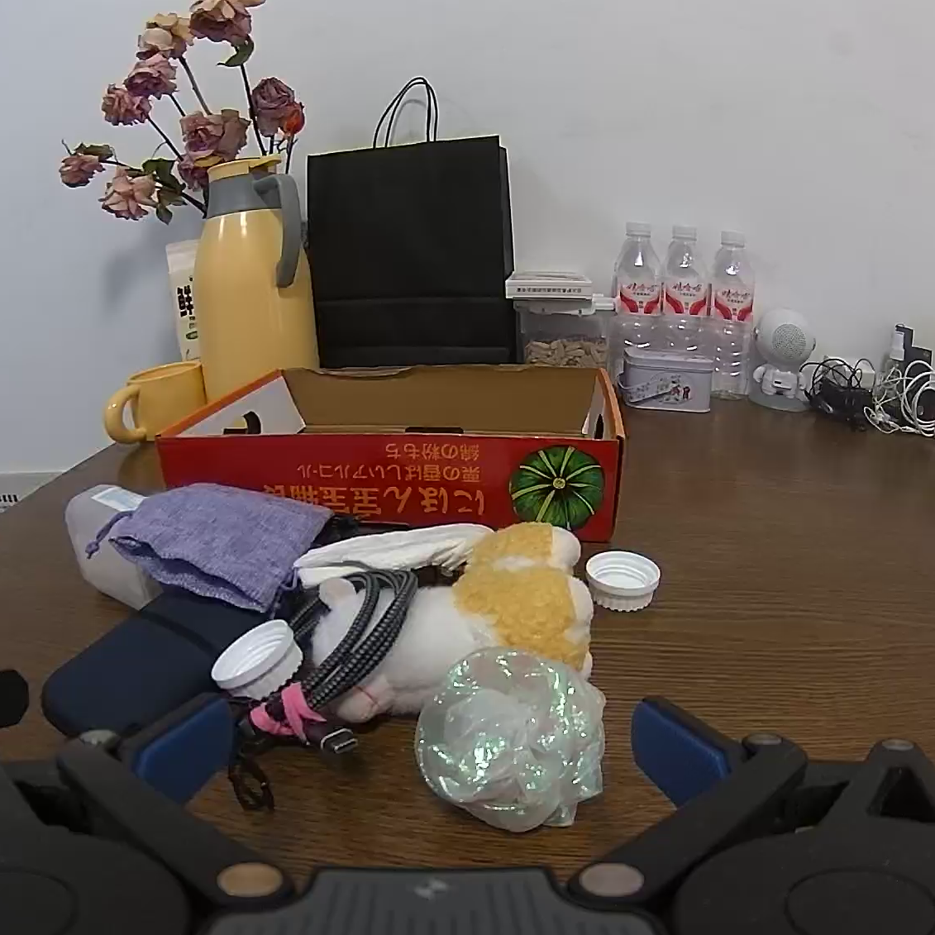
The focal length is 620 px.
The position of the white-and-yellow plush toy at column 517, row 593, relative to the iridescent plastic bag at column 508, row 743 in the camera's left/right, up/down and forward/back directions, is 0.01 meters to the right, 0.04 meters up and 0.06 meters forward.
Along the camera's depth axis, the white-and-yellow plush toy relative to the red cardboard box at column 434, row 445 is closer.
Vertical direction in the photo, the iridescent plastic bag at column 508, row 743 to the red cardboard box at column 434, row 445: up.
